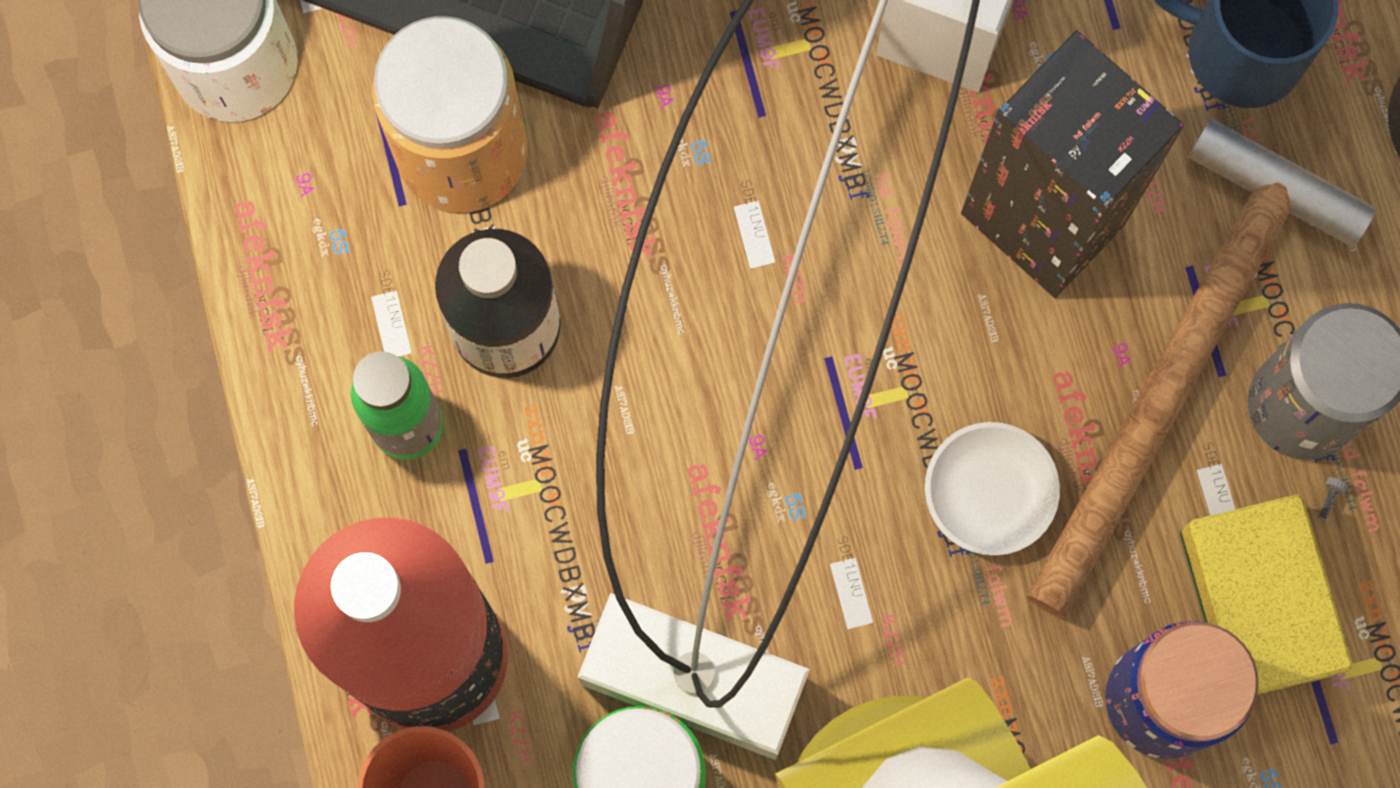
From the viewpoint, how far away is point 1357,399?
142.1cm

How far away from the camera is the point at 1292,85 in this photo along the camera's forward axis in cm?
156.1

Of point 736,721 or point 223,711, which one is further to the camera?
point 223,711

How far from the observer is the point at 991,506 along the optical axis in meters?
1.529

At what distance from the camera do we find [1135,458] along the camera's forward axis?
151.3cm

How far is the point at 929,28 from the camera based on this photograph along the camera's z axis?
1511 millimetres

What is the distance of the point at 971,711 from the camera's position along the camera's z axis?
1.371m

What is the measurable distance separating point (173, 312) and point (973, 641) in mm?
963

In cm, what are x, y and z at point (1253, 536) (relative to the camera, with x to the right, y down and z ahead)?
(31.3, 8.1, 149.5)

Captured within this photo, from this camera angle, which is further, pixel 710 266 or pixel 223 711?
pixel 223 711

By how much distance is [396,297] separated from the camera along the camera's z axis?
1.558 m

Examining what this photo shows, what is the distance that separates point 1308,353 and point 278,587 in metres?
0.594

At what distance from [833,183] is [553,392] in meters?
0.208

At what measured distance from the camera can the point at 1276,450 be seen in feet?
5.032

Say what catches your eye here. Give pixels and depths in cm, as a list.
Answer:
- jar (450,114): 143.8 cm
- can (1327,382): 142.3 cm

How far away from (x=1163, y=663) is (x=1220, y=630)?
36 mm

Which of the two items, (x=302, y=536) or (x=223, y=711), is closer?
(x=302, y=536)

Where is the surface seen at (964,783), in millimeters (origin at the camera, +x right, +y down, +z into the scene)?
(122, 180, 1223)
